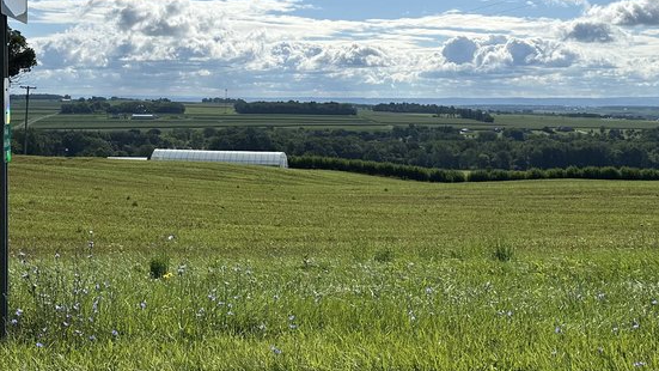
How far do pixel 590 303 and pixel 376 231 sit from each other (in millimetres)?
17446

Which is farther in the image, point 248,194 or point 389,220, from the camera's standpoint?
point 248,194

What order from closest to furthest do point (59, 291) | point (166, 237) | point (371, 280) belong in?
point (59, 291), point (371, 280), point (166, 237)

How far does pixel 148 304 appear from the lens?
655cm

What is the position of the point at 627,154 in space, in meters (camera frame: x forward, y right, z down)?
(81.06, 28.06, -2.96)

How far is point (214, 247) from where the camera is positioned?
18404mm

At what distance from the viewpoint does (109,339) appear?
5.45m

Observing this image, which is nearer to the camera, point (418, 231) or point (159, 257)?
point (159, 257)

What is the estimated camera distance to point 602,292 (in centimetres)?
850

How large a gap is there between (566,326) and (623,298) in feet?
6.88

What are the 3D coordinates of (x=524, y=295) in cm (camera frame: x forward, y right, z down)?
(820, 186, 105)

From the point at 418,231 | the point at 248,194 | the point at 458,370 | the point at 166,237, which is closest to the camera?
the point at 458,370

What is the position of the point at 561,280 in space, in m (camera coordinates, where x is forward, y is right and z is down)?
(9.89, 2.67, 1.09)

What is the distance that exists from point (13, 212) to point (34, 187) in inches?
468

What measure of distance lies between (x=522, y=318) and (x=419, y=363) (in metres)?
2.00

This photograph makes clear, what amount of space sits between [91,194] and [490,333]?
30.5 meters

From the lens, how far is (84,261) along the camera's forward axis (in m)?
10.3

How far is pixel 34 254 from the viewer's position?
48.5ft

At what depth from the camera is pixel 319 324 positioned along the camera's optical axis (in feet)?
20.6

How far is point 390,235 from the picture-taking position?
23972mm

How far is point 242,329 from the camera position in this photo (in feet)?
19.9

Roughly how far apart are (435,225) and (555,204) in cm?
1514

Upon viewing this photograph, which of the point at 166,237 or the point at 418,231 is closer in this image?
the point at 166,237
